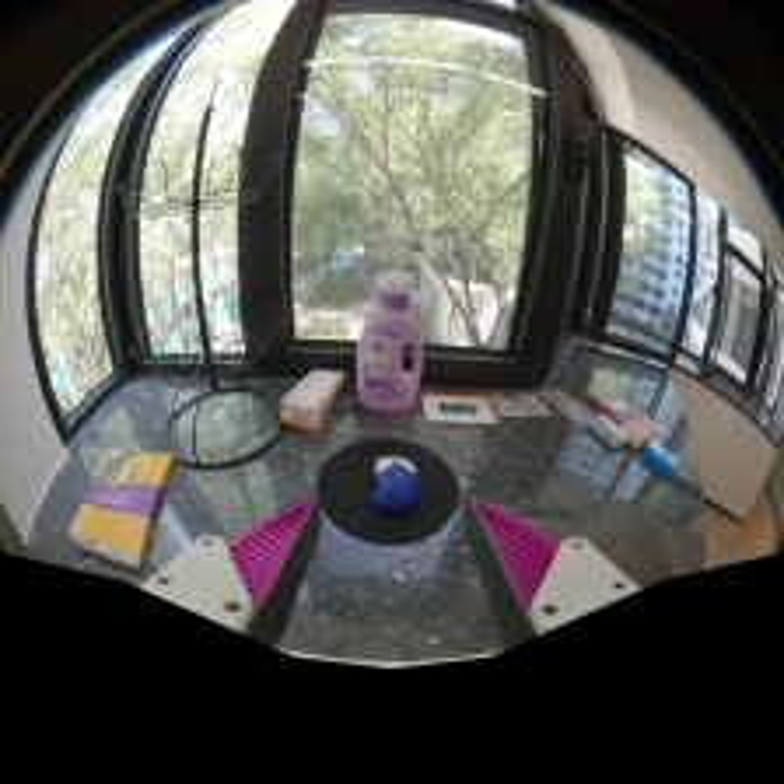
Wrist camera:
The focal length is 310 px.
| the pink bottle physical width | 118 millimetres |
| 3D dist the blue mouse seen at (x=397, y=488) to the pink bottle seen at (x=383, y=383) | 247 millimetres |
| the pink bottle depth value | 592 millimetres |
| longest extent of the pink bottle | 265 millimetres |
